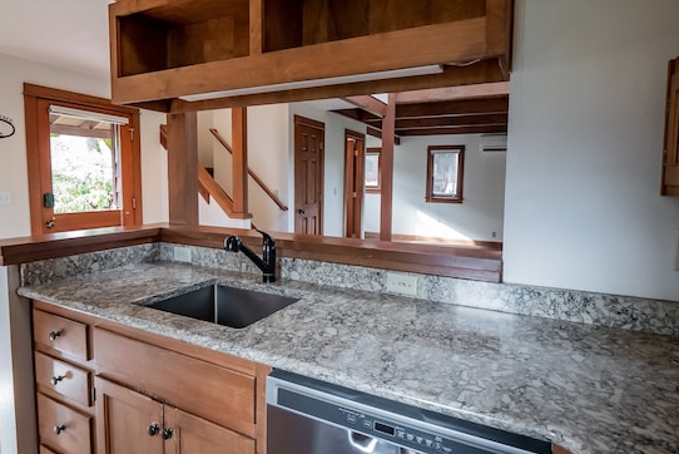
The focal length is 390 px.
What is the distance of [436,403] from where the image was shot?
0.81 metres

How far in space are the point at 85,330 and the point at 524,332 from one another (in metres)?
1.46

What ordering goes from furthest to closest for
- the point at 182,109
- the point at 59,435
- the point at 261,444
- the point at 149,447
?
the point at 182,109 > the point at 59,435 > the point at 149,447 > the point at 261,444

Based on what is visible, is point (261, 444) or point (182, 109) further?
point (182, 109)

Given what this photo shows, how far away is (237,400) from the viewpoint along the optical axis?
1.09 m

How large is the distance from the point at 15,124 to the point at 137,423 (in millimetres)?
3292

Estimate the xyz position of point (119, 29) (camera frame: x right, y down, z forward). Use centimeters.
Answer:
(-87, -78, 152)

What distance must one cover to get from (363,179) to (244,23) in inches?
231

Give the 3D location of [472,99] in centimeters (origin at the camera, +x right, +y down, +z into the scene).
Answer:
(162, -155, 473)

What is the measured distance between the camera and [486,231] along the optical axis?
310 inches

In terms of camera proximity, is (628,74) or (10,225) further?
(10,225)

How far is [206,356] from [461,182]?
7.50 m

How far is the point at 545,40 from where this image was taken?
1240 mm

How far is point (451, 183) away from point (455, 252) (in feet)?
23.0

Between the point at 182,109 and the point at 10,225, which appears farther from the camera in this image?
the point at 10,225

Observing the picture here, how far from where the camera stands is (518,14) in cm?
127

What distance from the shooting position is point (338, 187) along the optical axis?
6.14 meters

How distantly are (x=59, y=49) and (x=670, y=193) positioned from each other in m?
3.90

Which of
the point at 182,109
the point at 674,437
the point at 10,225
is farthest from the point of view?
the point at 10,225

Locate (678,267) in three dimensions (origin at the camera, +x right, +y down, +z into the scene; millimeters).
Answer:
(989, 118, 1155)

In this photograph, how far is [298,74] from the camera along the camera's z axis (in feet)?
3.82

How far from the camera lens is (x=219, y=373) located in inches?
43.8

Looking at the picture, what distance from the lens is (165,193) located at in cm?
463
